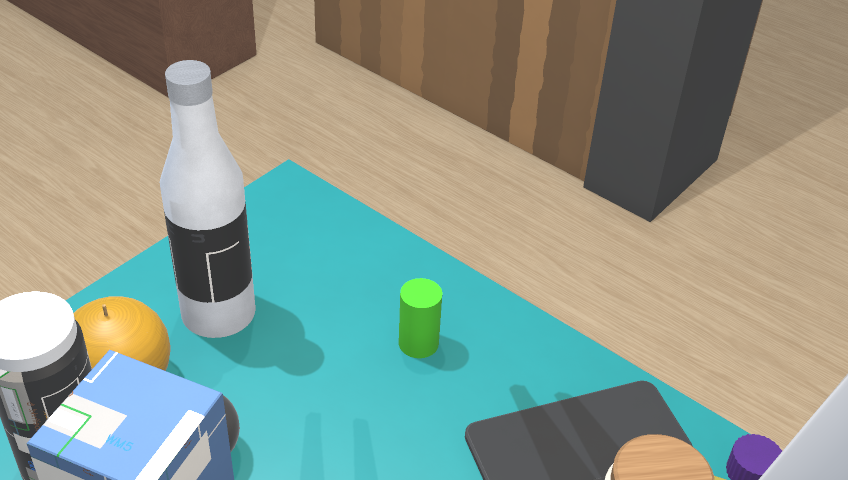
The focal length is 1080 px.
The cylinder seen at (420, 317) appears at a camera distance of 82.3 cm.
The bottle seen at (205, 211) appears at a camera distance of 77.3 cm.
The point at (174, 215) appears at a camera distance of 78.2 cm.
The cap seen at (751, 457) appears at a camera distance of 76.8 cm.
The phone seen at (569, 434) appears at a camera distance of 79.4 cm.
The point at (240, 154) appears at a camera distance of 221.8 cm.
